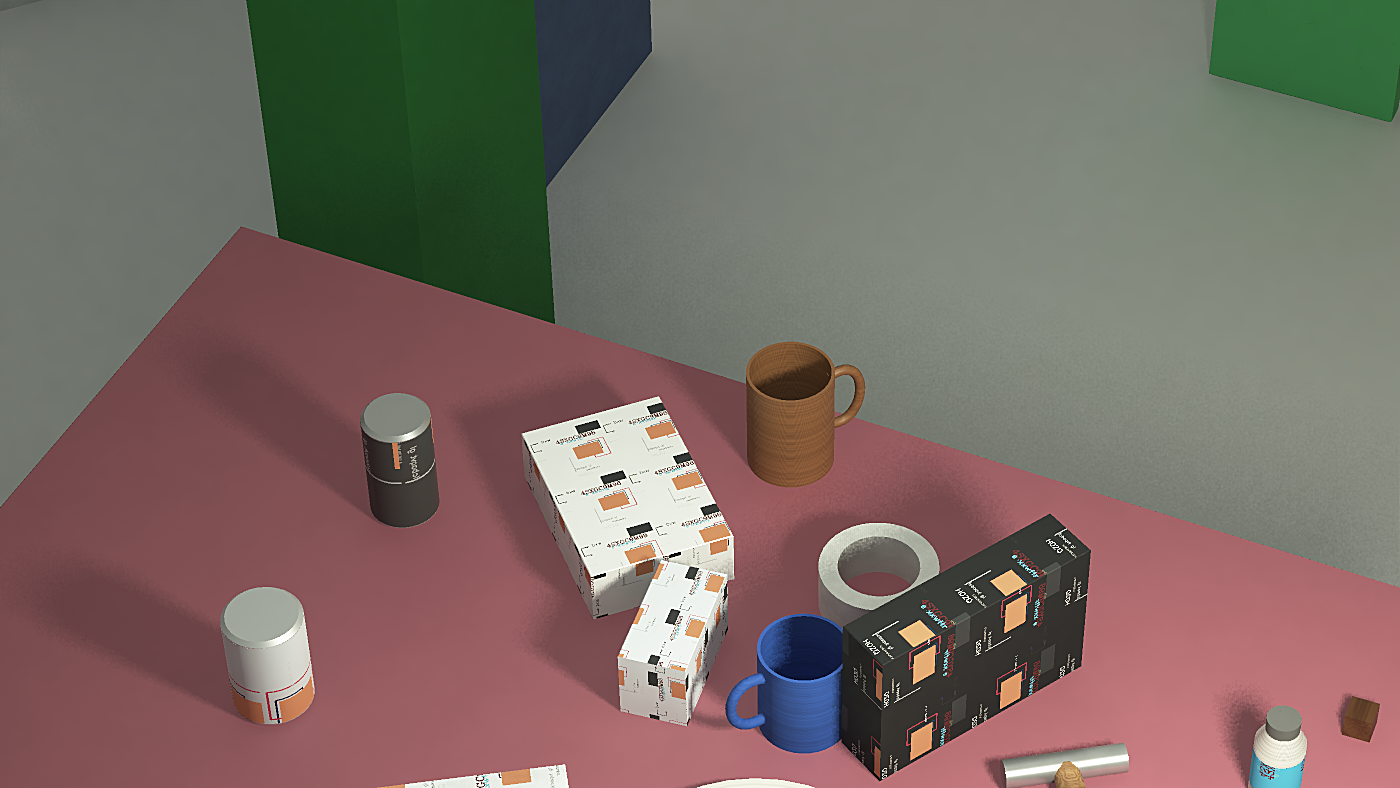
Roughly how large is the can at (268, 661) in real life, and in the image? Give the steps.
Physical size ≈ 12.5 cm
Opposite edges: (257, 588), (279, 723)
Size in pixels = √((279 − 257)² + (723 − 588)²) = 137 px
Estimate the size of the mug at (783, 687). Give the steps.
Physical size ≈ 11.7 cm
Opposite edges: (783, 749), (784, 617)
Size in pixels = √((784 − 783)² + (749 − 617)²) = 132 px
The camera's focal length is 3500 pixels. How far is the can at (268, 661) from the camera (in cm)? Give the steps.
Distance = focal length × physical size ÷ size in pixels = 3500 × 12.5 ÷ 137 = 319.3 cm
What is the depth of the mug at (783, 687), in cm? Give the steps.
Distance = focal length × physical size ÷ size in pixels = 3500 × 11.7 ÷ 132 = 310.2 cm
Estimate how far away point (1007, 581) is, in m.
3.05
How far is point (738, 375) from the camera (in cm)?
471.3
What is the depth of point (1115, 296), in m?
4.81
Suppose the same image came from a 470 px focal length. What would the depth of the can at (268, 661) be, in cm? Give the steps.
Distance = focal length × physical size ÷ size in pixels = 470 × 12.5 ÷ 137 = 42.9 cm
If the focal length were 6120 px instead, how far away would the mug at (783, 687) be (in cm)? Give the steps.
Distance = focal length × physical size ÷ size in pixels = 6120 × 11.7 ÷ 132 = 542.5 cm
